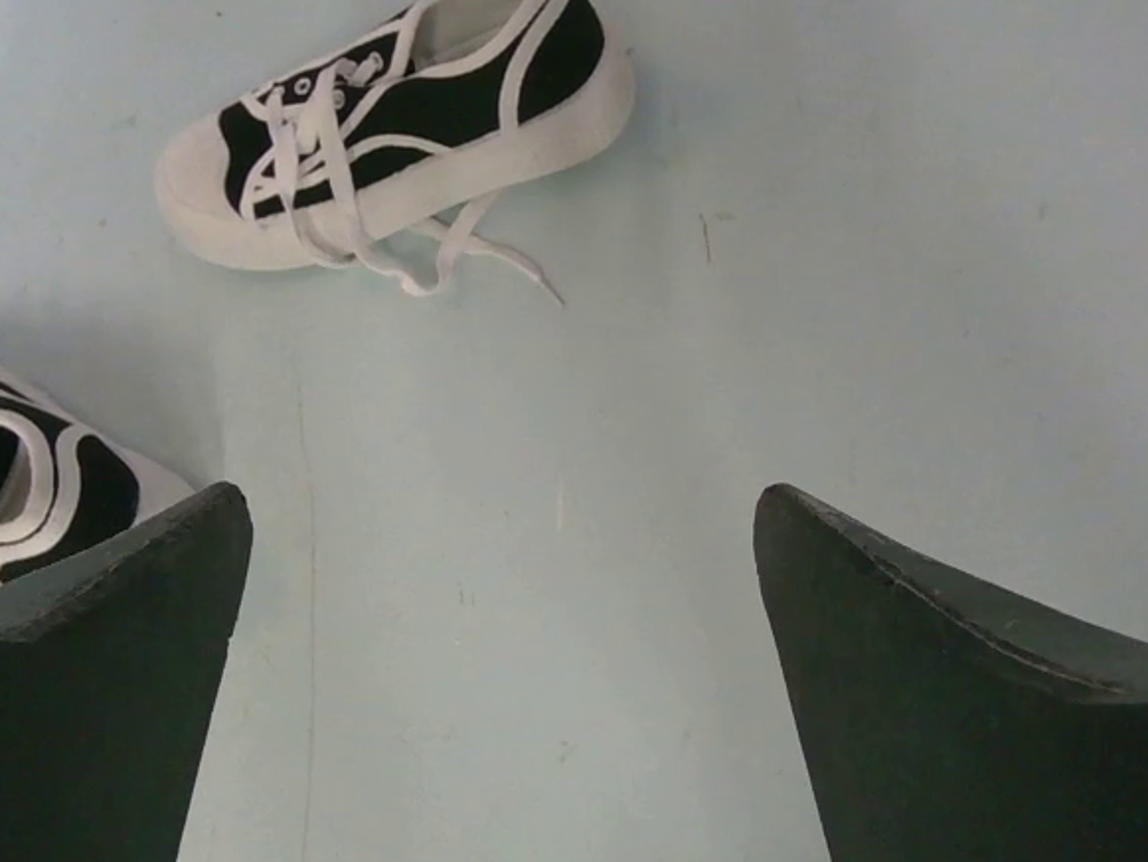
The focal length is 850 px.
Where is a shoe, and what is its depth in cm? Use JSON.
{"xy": [475, 95], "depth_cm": 37.4}
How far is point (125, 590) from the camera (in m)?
0.10
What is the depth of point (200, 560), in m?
0.12
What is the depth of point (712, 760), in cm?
31.3
